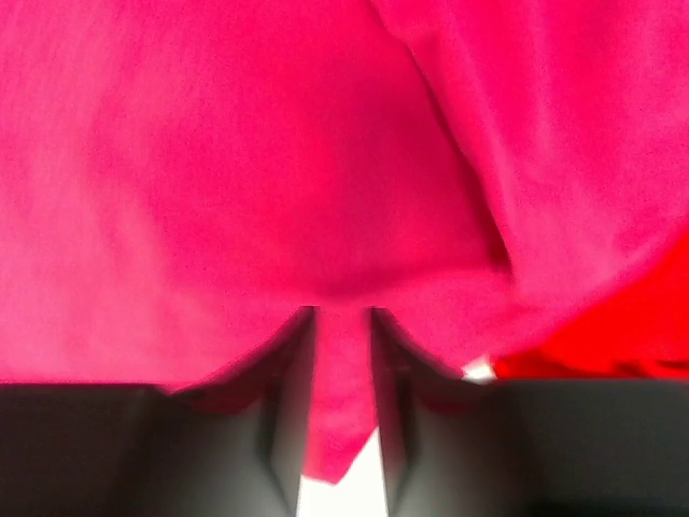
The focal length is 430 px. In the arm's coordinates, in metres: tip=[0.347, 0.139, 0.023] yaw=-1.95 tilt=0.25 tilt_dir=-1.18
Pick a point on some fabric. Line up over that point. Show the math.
Fabric: pixel (465, 166)
Going straight down, the gripper lands at: (334, 287)
Gap right in the picture ≈ 0.045 m
Gap up in the picture ≈ 0.045 m
Picture right, in the arm's axes = (cos(yaw), sin(yaw)) = (cos(-1.95), sin(-1.95)) = (-0.370, -0.929)
Picture up, in the arm's axes = (-sin(yaw), cos(yaw)) = (0.929, -0.370)
Move = gap right * picture right + gap up * picture up = 0.045 * (-0.370, -0.929) + 0.045 * (0.929, -0.370) = (0.025, -0.058) m
Target = tip + move = (0.347, 0.139) + (0.025, -0.058) = (0.372, 0.081) m
Distance to move = sqrt(0.025^2 + (-0.058)^2) = 0.063 m
Lined up before moving (within 0.02 m)? 0.063 >= 0.02, so no
